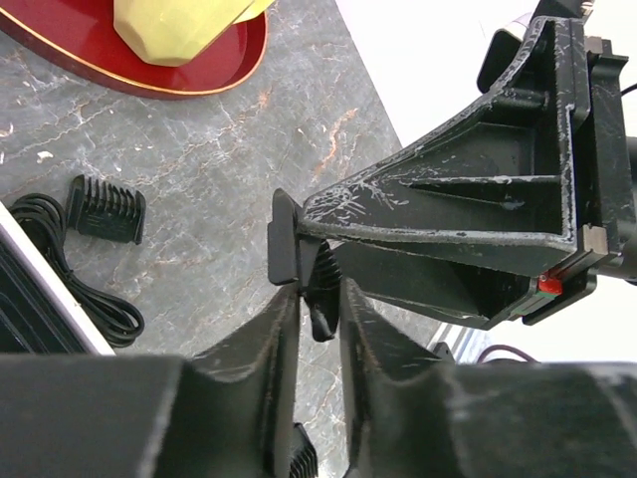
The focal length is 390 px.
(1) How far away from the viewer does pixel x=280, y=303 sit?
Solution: Roughly 117 mm
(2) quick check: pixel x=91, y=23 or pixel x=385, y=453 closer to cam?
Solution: Pixel x=385, y=453
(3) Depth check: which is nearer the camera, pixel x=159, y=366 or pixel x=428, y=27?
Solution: Pixel x=159, y=366
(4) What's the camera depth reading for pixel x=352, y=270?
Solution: Roughly 174 mm
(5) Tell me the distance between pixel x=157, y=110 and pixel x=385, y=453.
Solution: Roughly 341 mm
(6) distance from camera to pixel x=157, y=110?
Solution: Roughly 330 mm
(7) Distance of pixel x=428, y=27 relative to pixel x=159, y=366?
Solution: Roughly 663 mm
